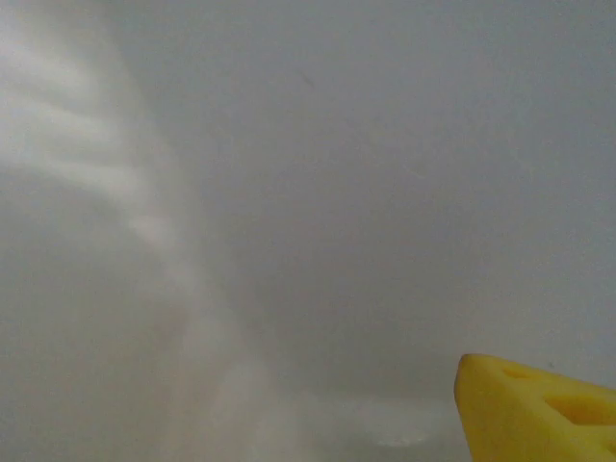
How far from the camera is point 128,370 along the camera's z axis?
0.081 m

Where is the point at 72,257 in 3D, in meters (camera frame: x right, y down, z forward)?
(-0.064, 0.007, 0.106)

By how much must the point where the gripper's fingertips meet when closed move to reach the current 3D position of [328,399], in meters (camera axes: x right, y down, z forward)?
(0.007, 0.014, 0.016)

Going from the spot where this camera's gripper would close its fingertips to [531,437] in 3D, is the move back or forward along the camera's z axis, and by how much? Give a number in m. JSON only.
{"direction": "back", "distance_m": 0.029}

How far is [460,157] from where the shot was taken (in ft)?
0.345

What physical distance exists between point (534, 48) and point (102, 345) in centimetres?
15.0

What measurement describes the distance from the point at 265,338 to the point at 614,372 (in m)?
0.099

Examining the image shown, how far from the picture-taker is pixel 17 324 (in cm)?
11.2

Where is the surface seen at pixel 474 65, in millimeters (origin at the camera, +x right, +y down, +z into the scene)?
(48, -47, 105)

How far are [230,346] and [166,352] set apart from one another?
19 millimetres

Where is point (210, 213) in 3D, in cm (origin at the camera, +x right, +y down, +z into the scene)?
(-2.5, -0.6, 10.6)

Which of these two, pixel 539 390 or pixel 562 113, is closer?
pixel 539 390

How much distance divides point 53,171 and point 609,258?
160 mm

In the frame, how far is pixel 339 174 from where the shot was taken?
105mm

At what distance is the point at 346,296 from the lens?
4.16 inches

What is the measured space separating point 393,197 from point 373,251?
16mm

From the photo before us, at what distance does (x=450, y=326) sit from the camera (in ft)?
0.344

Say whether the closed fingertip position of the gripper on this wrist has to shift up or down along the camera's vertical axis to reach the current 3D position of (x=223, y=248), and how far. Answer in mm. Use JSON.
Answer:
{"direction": "up", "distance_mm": 30}

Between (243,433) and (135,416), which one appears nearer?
(135,416)

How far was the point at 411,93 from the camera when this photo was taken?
106mm

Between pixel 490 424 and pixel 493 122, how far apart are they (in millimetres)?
78

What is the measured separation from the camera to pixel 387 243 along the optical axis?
10.3 centimetres

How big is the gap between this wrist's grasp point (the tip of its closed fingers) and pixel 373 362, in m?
0.024

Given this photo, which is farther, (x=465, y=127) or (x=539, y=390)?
(x=465, y=127)

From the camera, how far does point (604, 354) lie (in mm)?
106
